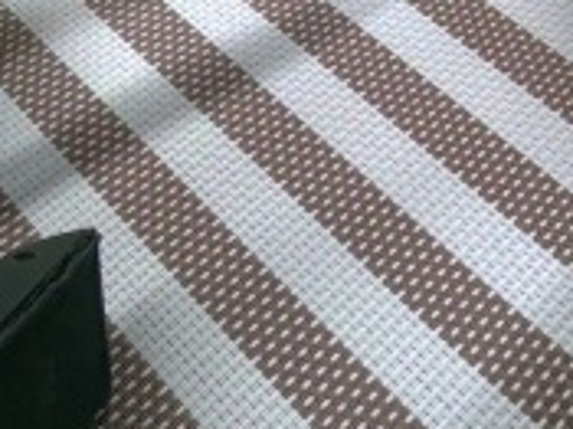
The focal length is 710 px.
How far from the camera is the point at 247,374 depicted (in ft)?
0.330

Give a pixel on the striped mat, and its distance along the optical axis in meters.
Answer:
(332, 250), 0.110 meters

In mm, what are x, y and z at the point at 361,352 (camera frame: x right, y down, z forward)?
(11, 20, 101)

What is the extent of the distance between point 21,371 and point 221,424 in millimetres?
35

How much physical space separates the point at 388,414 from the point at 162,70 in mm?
72

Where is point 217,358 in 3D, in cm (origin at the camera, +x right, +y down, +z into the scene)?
(-1.0, 2.1, 10.2)

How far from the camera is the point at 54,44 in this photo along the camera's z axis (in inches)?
5.26

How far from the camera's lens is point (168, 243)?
11.2 cm

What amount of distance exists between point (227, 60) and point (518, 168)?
2.16 inches

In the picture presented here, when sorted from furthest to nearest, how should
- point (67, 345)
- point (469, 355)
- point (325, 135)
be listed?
1. point (325, 135)
2. point (469, 355)
3. point (67, 345)

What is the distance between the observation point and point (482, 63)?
0.418 ft

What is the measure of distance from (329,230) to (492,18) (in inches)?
2.18

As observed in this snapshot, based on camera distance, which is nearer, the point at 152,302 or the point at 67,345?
the point at 67,345

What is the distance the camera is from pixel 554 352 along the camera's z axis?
100 mm

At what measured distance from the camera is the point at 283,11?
0.445 feet

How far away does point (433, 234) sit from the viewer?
0.110m

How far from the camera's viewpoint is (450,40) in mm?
131

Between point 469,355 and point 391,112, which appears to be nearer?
point 469,355
